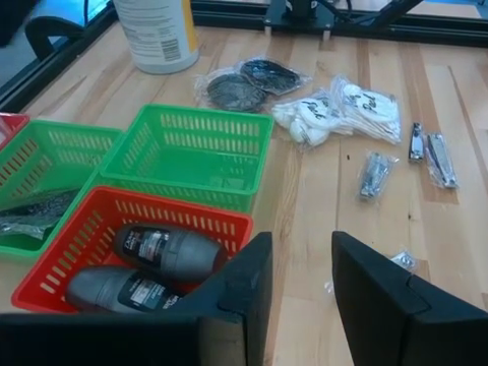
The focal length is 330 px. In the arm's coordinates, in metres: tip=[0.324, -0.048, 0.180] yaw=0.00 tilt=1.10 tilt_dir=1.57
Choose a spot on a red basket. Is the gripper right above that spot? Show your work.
Red basket: pixel (113, 207)
Where the gripper would land: below the image
Offset right in the image ≈ -0.165 m
Offset up in the image ≈ 0.133 m
Image right, in the arm's axes = (cos(yaw), sin(yaw)) = (cos(0.00), sin(0.00)) = (1.000, 0.000)
Image up, in the arm's axes = (-sin(yaw), cos(yaw)) = (0.000, 1.000)
Move = offset right × image right + offset up × image up = -0.165 × (1.000, 0.000) + 0.133 × (0.000, 1.000) = (-0.165, 0.133) m
New position = tip + move = (0.324, -0.048) + (-0.165, 0.133) = (0.159, 0.085) m
Distance to move = √((-0.165)² + 0.133²) = 0.212 m
Lined up (within 0.02 m)? 0.212 ≥ 0.02, so no
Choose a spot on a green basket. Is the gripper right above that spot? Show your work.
Green basket: pixel (187, 157)
Where the gripper would land: below the image
Offset right in the image ≈ -0.121 m
Offset up in the image ≈ 0.237 m
Image right, in the arm's axes = (cos(yaw), sin(yaw)) = (cos(0.00), sin(0.00)) = (1.000, 0.000)
Image up, in the arm's axes = (-sin(yaw), cos(yaw)) = (0.000, 1.000)
Move = offset right × image right + offset up × image up = -0.121 × (1.000, 0.000) + 0.237 × (0.000, 1.000) = (-0.121, 0.237) m
New position = tip + move = (0.324, -0.048) + (-0.121, 0.237) = (0.203, 0.189) m
Distance to move = √((-0.121)² + 0.237²) = 0.266 m
Lined up (within 0.02 m)? 0.266 ≥ 0.02, so no
